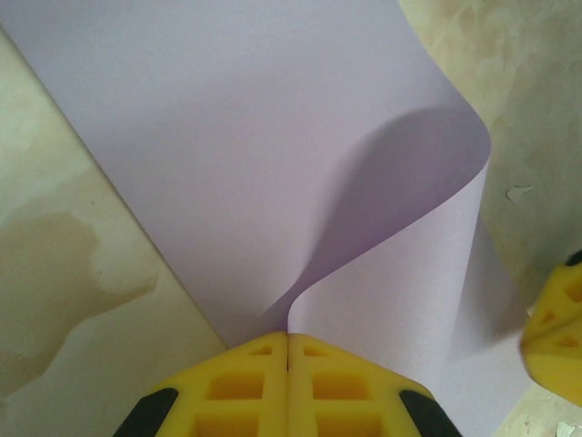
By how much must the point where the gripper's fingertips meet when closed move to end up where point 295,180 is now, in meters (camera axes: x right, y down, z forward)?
(0.002, -0.045, 0.002)

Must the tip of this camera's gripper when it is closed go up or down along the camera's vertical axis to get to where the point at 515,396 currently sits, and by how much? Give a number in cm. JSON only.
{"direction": "down", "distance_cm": 3.7}

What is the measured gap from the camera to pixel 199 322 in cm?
8.6

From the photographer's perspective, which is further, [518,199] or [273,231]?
[518,199]

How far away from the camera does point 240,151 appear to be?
0.089m

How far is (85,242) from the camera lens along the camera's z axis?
7.4cm

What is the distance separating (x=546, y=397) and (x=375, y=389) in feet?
0.459

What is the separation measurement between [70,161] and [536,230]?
0.166 m

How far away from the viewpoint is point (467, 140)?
12.5cm

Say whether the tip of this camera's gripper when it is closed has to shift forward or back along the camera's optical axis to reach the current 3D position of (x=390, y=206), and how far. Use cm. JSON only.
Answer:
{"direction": "forward", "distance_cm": 1.7}

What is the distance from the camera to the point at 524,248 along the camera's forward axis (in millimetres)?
143

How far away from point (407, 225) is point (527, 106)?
78mm

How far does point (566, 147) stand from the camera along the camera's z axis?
154mm

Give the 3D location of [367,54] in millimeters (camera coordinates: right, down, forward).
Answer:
(24, -49, 105)

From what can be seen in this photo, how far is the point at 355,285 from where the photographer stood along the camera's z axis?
104 mm

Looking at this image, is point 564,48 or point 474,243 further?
point 564,48

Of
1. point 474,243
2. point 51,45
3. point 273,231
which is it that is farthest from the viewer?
point 474,243

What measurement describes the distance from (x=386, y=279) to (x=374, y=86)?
0.190 ft

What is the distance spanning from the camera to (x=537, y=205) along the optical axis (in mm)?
146

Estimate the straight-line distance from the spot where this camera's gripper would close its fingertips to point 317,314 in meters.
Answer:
0.013

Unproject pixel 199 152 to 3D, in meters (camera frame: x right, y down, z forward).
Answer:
(-0.020, -0.016, 0.084)

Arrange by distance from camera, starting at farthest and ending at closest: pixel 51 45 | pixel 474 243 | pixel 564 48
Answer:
1. pixel 564 48
2. pixel 474 243
3. pixel 51 45

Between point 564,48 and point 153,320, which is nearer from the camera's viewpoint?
point 153,320

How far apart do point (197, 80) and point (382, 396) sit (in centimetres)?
7.7

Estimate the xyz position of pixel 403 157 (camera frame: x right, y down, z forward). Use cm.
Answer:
(3.7, -2.0, 11.2)

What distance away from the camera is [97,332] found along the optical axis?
0.249 feet

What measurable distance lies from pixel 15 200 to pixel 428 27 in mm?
124
